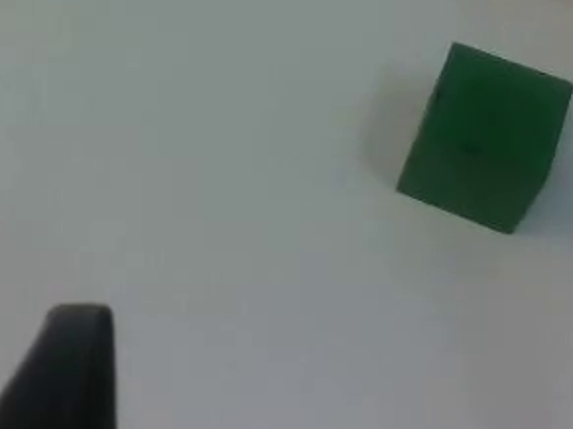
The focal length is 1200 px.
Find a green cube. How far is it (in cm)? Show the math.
Location: (481, 158)
Edges: (459, 213), (517, 63)
Size in pixels = sqrt((517 - 459)^2 + (213 - 63)^2) = 161 px
Real size: about 6.5 cm
Depth = focal length * real size / size in pixels = 1200 * 6.5 / 161 = 48.4 cm
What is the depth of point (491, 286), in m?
0.48
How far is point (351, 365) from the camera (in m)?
0.46
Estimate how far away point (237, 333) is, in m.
0.47
